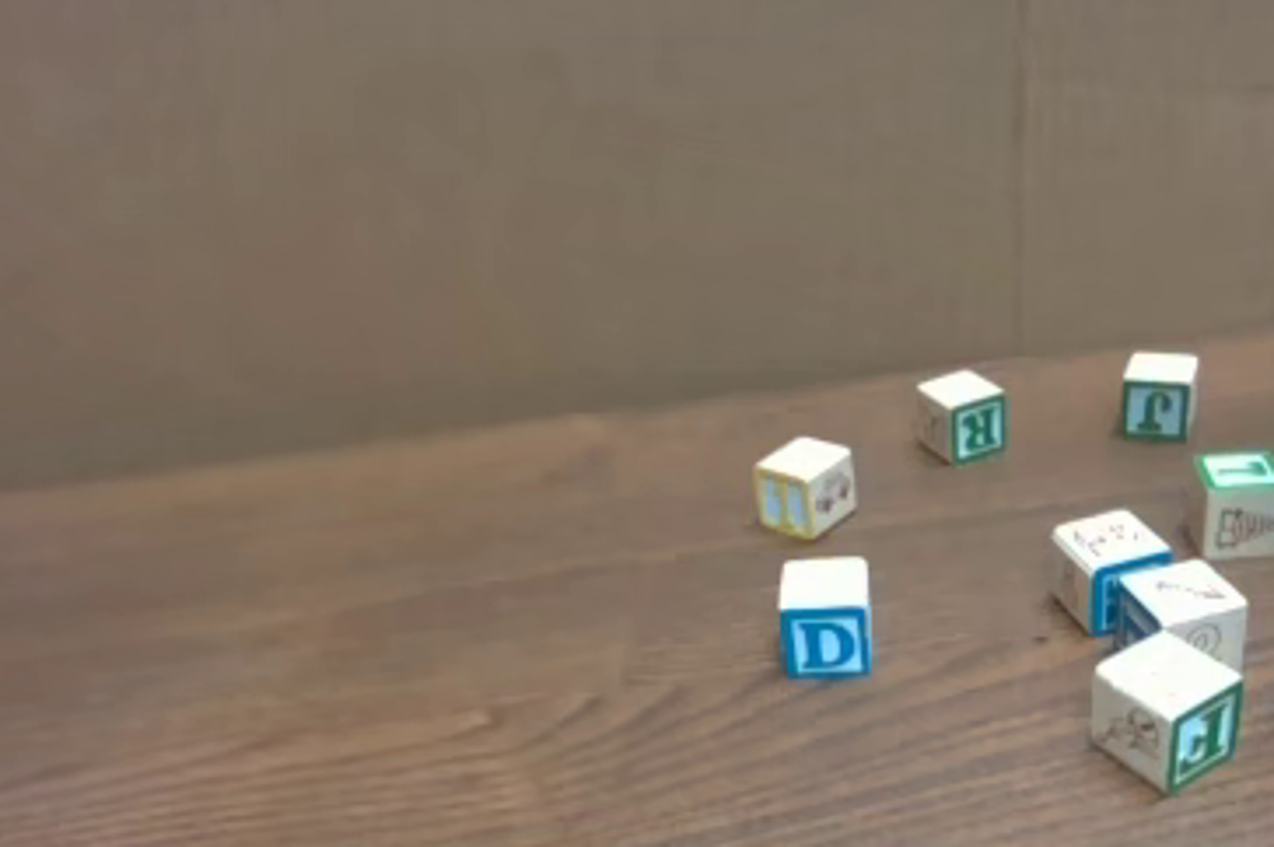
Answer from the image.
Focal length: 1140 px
<question>Does the animal-picture cube at column 806, row 474 measure less than 3 centimeters from side to side? Answer yes or no.</question>
<answer>no</answer>
<question>Estimate how far from the lens the letter cube at column 1163, row 691 is. Round it.</question>
<answer>about 33 centimeters</answer>
<question>To grasp the letter cube at column 1163, row 691, what opening width is needed? Round it.</question>
<answer>about 5 centimeters</answer>
<question>Identify whichever of the animal-picture cube at column 806, row 474 and the blue-faced cube at column 1111, row 544 lies farther from the camera.</question>
<answer>the animal-picture cube</answer>
